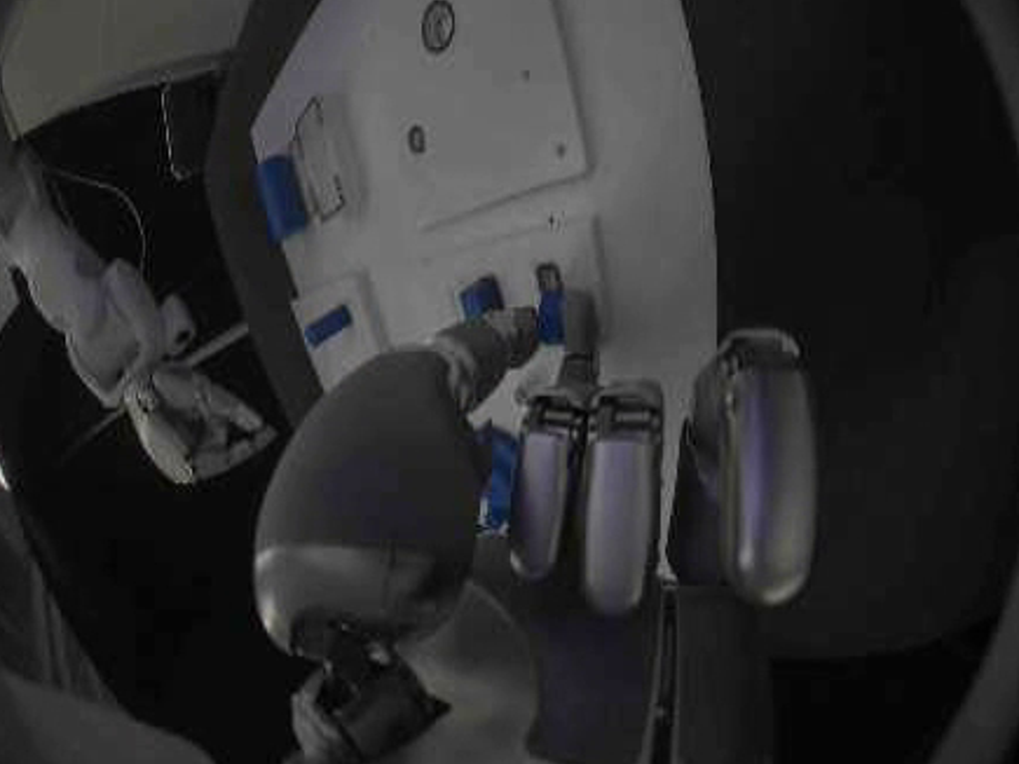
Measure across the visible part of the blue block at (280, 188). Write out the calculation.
True size: about 5.8 cm
Opposite edges: (272, 155), (291, 233)
Size in pixels = sqrt((291 - 272)^2 + (233 - 155)^2) = 80 px
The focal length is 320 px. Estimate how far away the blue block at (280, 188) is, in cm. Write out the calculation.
Depth = focal length * true size / size in pixels = 320 * 5.8 / 80 = 23.2 cm
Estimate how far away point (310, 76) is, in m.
0.19
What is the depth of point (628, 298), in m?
0.14
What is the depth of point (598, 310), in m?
0.14
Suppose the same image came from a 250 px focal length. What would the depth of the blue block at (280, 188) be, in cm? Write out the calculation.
Depth = focal length * true size / size in pixels = 250 * 5.8 / 80 = 18.1 cm
